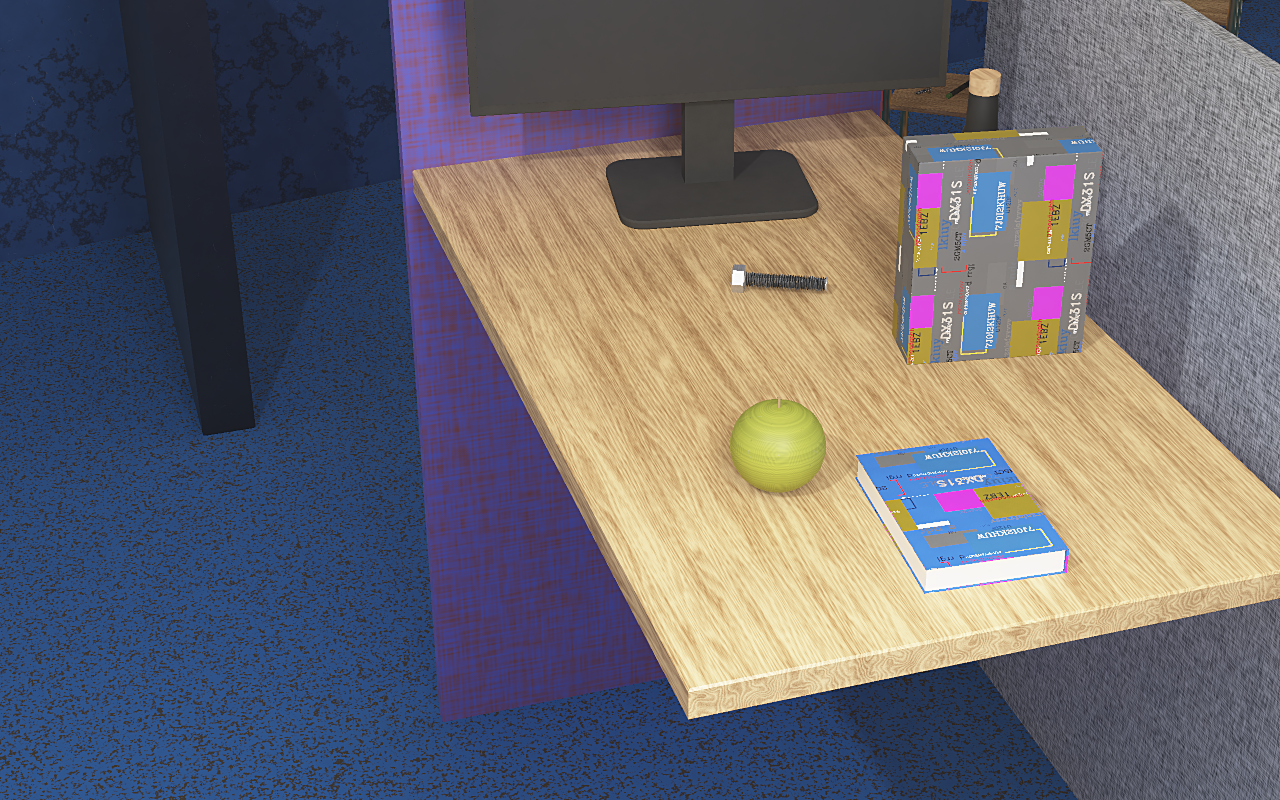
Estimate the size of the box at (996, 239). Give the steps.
True size ≈ 22.0 cm
Opposite edges: (990, 358), (1003, 130)
Apparent size = √((1003 − 990)² + (358 − 130)²) = 228 px
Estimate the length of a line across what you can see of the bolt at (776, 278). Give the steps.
True size ≈ 9.7 cm
Opposite edges: (731, 278), (827, 278)
Apparent size = 827 − 731 = 96 px
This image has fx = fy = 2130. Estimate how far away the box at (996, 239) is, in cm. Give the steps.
Depth = focal length × true size / apparent size = 2130 × 22.0 / 228 = 205.5 cm
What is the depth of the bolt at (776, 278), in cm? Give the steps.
Depth = focal length × true size / apparent size = 2130 × 9.7 / 96 = 215.2 cm
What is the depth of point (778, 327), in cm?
211.2
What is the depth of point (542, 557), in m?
2.77
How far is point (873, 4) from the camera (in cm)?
229.9
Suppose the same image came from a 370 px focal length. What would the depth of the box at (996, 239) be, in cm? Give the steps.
Depth = focal length × true size / apparent size = 370 × 22.0 / 228 = 35.7 cm
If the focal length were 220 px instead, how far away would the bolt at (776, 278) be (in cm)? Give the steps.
Depth = focal length × true size / apparent size = 220 × 9.7 / 96 = 22.2 cm
